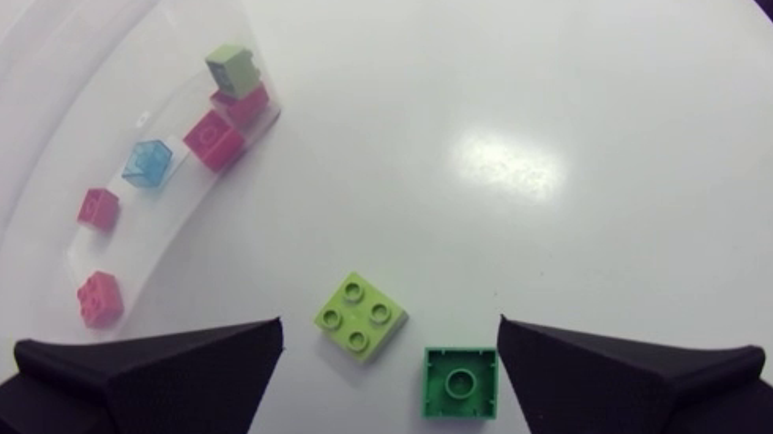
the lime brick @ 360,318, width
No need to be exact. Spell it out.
Thirty-three millimetres.

